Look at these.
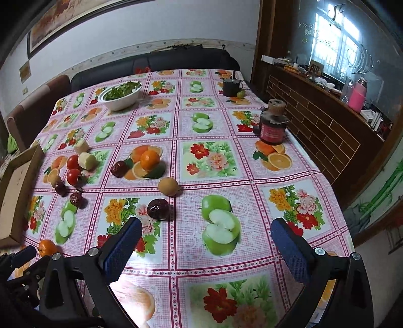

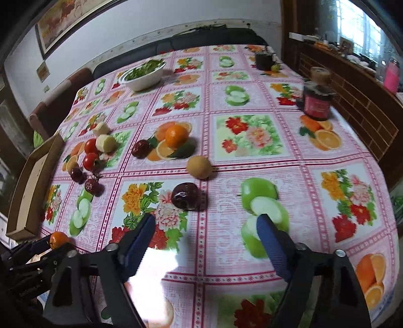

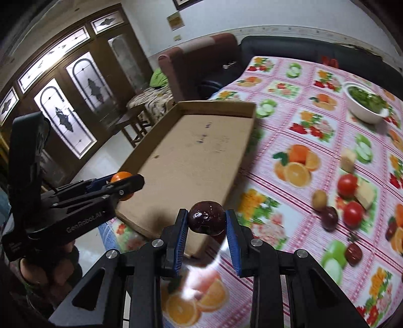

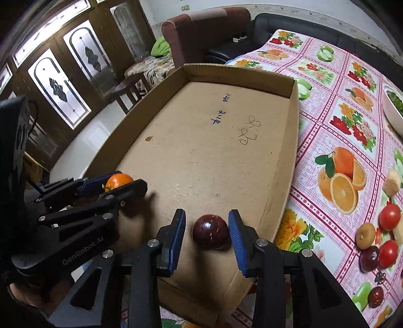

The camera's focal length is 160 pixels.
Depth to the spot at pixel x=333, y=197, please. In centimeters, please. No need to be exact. 12
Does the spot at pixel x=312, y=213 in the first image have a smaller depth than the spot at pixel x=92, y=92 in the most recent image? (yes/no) yes
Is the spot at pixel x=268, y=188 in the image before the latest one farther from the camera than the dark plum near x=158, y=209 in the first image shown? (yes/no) yes
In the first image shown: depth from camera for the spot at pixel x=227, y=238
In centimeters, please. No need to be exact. 18
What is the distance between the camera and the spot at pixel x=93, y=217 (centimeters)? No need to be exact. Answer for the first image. 18
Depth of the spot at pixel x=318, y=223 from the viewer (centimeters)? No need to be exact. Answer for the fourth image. 12
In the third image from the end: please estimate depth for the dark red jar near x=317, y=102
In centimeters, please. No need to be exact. 19
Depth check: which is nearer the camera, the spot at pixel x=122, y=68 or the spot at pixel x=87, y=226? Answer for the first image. spot at pixel x=87, y=226
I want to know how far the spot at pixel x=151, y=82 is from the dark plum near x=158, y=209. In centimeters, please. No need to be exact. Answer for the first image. 52
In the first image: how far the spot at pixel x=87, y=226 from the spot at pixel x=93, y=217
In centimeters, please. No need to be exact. 2
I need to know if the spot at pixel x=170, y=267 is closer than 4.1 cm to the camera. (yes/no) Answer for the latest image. no
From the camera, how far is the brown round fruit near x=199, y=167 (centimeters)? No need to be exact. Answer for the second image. 17
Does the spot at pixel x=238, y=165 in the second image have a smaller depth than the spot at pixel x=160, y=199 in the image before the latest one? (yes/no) yes
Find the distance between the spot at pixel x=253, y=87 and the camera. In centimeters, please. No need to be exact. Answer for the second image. 29
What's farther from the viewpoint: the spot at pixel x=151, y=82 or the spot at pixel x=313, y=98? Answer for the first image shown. spot at pixel x=313, y=98
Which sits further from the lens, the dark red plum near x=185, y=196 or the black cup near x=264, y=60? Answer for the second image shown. black cup
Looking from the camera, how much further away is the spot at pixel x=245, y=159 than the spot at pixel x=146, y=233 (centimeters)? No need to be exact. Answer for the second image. 9
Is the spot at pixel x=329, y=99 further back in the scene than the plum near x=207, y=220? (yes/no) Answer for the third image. yes
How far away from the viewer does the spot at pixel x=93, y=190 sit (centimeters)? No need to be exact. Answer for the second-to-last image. 15
